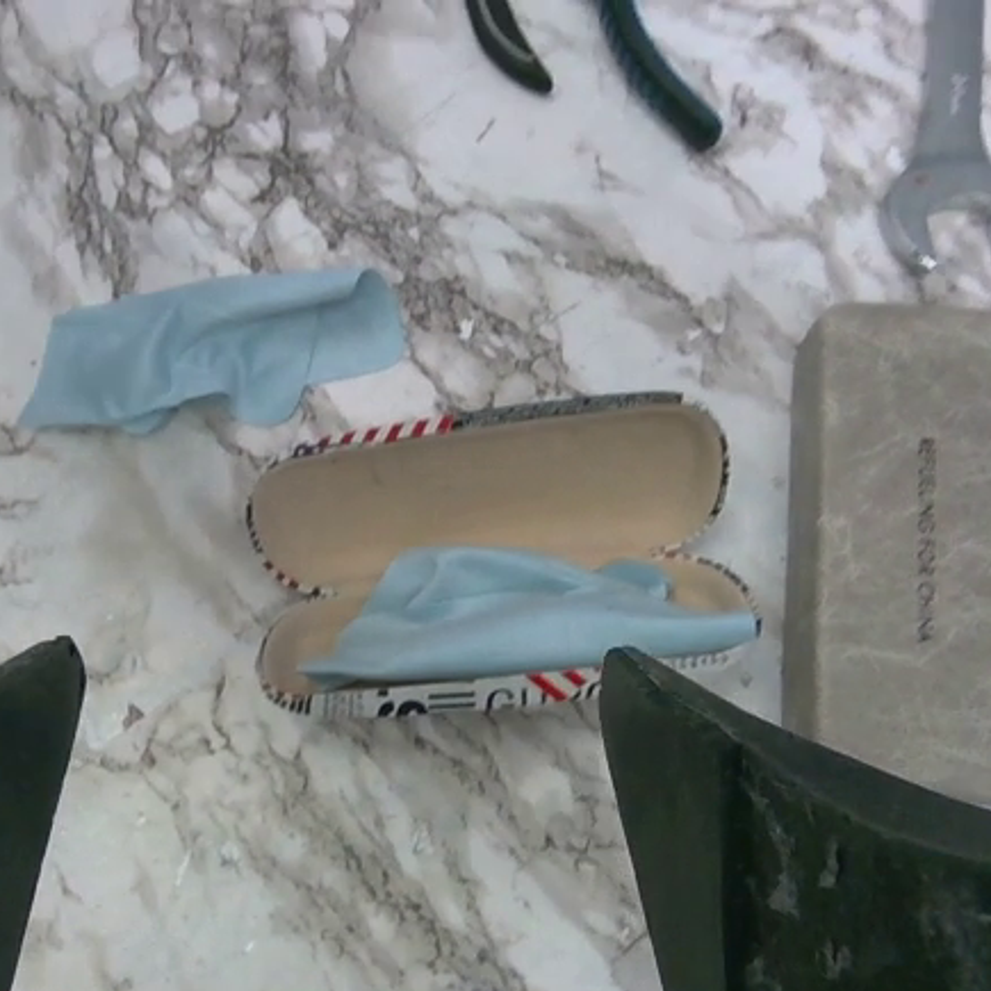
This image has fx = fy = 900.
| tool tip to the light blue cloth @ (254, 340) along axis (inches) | 8.4 |
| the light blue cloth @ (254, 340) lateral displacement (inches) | left: 1.5 |
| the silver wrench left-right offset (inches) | right: 8.9 |
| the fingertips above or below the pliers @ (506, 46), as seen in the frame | below |
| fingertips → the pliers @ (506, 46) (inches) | 12.9 |
